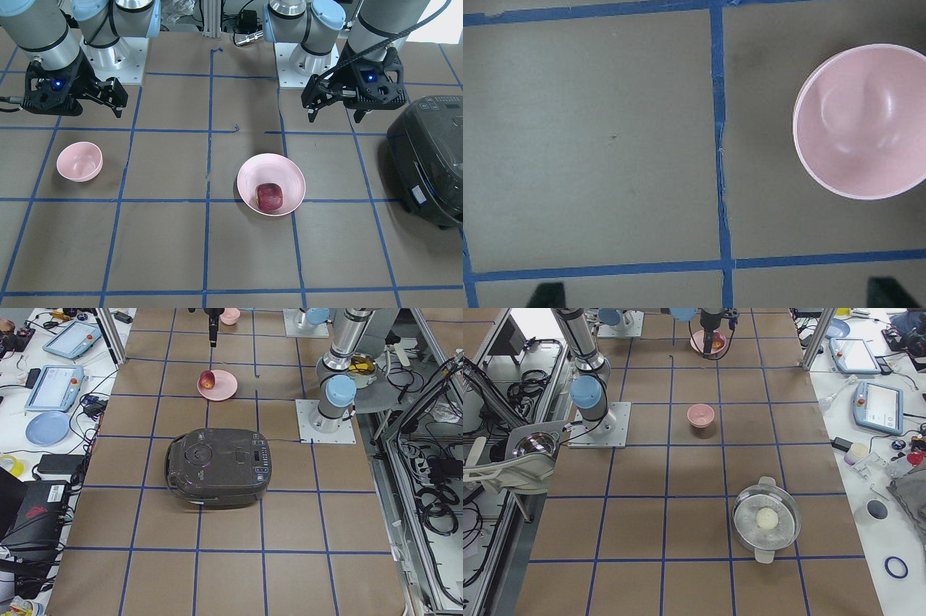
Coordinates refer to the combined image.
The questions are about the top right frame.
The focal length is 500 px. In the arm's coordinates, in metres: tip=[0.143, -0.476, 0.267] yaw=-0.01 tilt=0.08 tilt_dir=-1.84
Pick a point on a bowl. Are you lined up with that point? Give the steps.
Bowl: at (874, 122)
Going straight down, the gripper lands at: (698, 126)
Gap right in the picture ≈ 0.146 m
Gap up in the picture ≈ 0.002 m
Picture right, in the arm's axes = (cos(yaw), sin(yaw)) = (cos(-0.01), sin(-0.01)) = (1.000, -0.010)
Picture up, in the arm's axes = (-sin(yaw), cos(yaw)) = (0.010, 1.000)
Move = gap right × picture right + gap up × picture up = 0.146 × (1.000, -0.010) + 0.002 × (0.010, 1.000) = (0.146, 0.001) m
New position = tip + move = (0.143, -0.476) + (0.146, 0.001) = (0.289, -0.475) m
Distance to move = √(0.146² + 0.001²) = 0.146 m
Lined up (within 0.02 m)? 0.146 ≥ 0.02, so no
